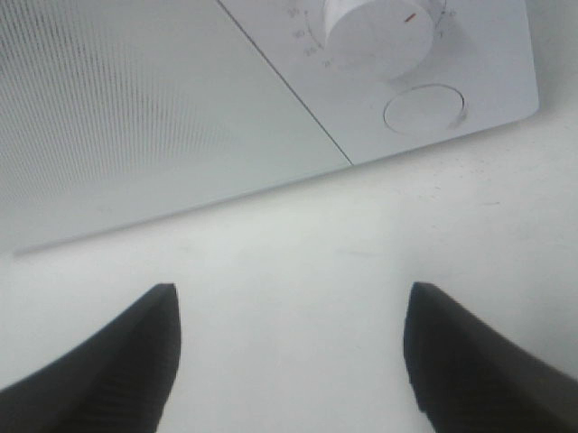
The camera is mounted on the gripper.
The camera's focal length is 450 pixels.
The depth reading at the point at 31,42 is 17.3 centimetres.
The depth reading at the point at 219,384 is 24.6 centimetres.
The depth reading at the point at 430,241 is 22.6 centimetres.
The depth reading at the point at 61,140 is 22.8 centimetres.
